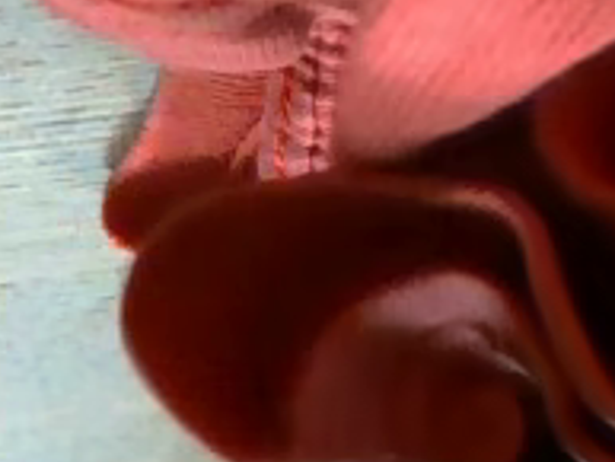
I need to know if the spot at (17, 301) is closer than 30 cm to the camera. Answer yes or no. yes
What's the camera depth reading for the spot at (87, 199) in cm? 15.1
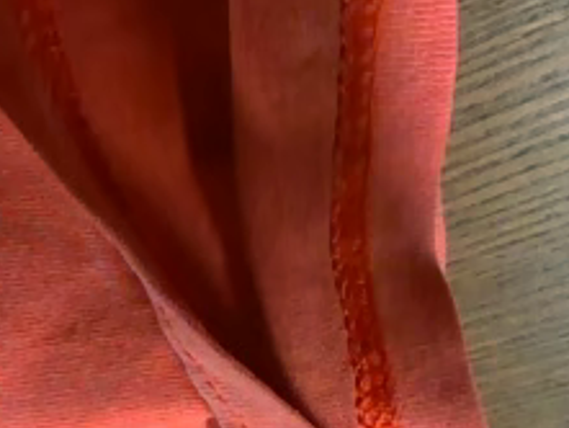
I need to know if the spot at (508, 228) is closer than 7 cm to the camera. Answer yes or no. no
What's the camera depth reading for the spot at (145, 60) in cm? 10.9
